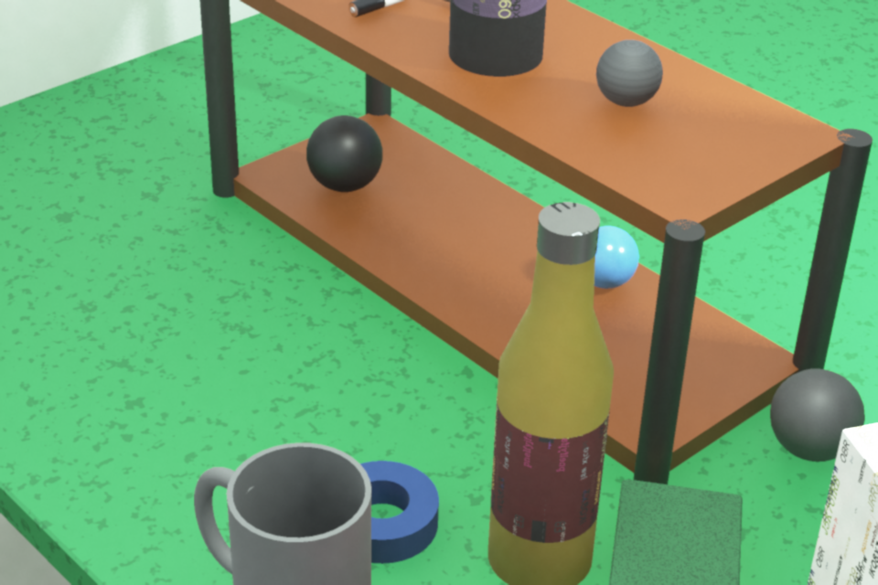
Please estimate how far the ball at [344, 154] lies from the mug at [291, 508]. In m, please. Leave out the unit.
0.373

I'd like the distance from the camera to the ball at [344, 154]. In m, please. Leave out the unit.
1.158

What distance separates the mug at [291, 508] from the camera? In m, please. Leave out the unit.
0.853

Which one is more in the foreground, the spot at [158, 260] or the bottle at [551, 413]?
bottle at [551, 413]

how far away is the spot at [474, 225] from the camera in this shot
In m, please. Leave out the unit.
1.164

